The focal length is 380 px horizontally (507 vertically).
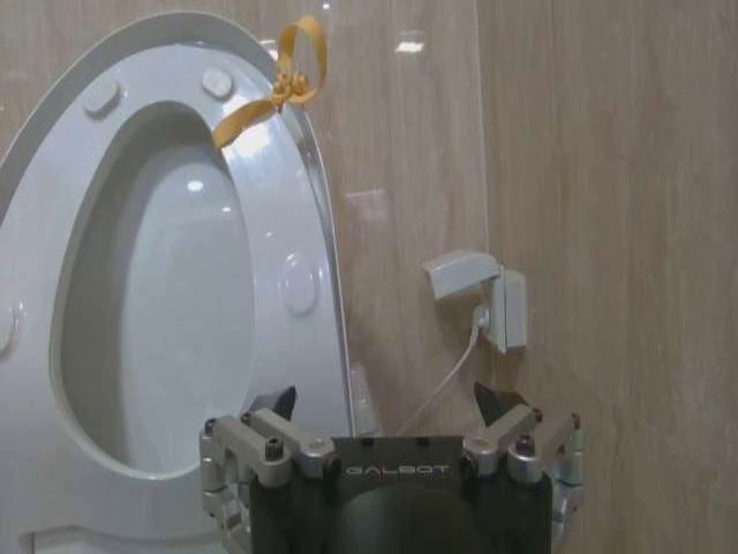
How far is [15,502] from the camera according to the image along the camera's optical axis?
0.330 m

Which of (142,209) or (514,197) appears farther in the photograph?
(514,197)

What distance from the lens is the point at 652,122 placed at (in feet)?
1.143

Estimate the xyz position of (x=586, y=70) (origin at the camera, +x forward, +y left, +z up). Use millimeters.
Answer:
(438, -252, 190)

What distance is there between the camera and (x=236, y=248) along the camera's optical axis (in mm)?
439

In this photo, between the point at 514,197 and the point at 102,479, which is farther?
the point at 514,197

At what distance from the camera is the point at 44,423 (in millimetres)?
342

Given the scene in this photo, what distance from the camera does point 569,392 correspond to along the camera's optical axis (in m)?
0.515

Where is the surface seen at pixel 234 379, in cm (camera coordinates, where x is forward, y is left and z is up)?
(42.3, 15.8, -8.0)

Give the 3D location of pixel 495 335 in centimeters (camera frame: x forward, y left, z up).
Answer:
(63.1, -20.6, -6.3)

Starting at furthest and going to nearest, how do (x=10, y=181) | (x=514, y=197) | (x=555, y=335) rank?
(x=514, y=197) > (x=555, y=335) > (x=10, y=181)

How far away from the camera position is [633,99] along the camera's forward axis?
369 mm

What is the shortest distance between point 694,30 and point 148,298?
565 millimetres

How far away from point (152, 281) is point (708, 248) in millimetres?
547

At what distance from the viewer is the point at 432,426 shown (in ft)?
2.261

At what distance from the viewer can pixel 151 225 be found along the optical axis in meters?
0.439

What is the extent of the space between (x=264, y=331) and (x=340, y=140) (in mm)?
411

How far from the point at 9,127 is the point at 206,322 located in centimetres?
56.4

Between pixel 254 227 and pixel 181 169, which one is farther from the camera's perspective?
pixel 181 169

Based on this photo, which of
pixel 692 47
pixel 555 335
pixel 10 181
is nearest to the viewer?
pixel 692 47

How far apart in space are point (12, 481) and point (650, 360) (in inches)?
23.68

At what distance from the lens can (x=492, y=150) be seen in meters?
0.691

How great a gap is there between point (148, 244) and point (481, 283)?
0.506m
